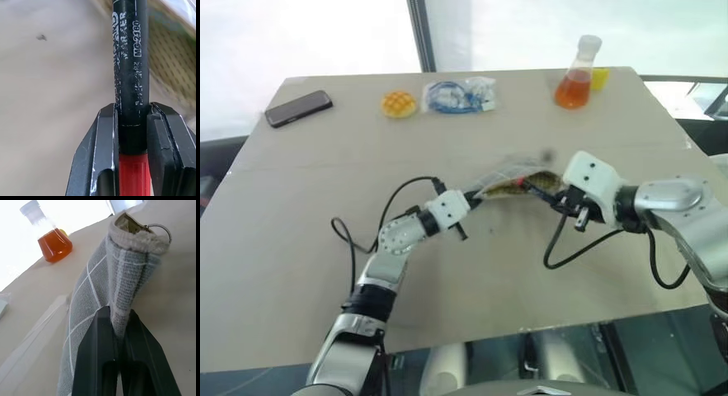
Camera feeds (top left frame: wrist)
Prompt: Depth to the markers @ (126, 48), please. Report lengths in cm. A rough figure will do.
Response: Roughly 8 centimetres

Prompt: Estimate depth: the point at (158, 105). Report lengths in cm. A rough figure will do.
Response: Roughly 9 centimetres

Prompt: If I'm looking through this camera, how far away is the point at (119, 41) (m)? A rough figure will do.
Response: Roughly 0.08 metres

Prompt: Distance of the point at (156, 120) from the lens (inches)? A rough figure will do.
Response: Roughly 3 inches

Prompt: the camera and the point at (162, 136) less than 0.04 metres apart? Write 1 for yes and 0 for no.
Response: 0

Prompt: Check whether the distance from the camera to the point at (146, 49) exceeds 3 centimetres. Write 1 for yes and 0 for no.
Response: 1

